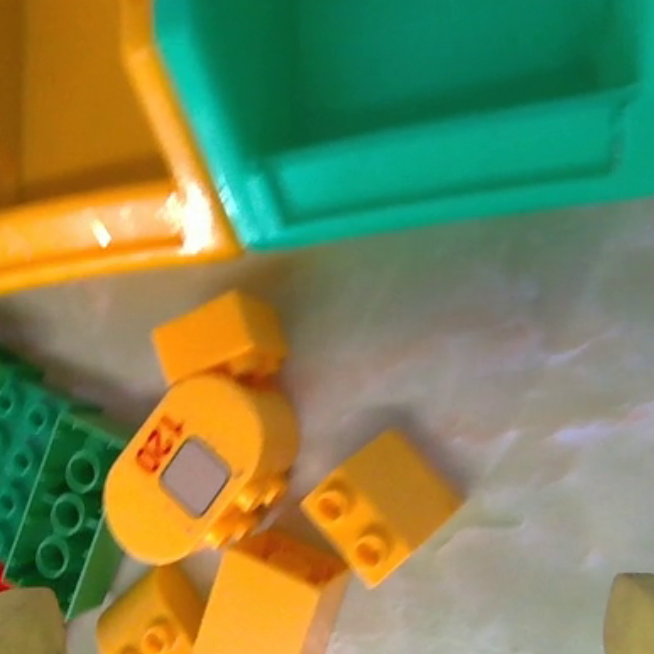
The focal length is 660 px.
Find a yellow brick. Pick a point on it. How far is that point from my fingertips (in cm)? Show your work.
Where the fingertips would meet: pixel (333, 613), depth ≈ 9.3 cm
Yellow brick: pixel (377, 507), depth ≈ 18.4 cm
Forward = object depth - fingertip depth = 18.4 - 9.3 = 9.1 cm
Right of the fingertips ≈ 1.4 cm
Down from the fingertips ≈ 0.6 cm
Straight-line distance = √(forward² + right² + down²) = √(9.1² + 1.4² + 0.6²) = 9.2 cm
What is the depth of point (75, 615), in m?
0.22
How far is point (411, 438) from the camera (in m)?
0.21
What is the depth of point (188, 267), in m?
0.24
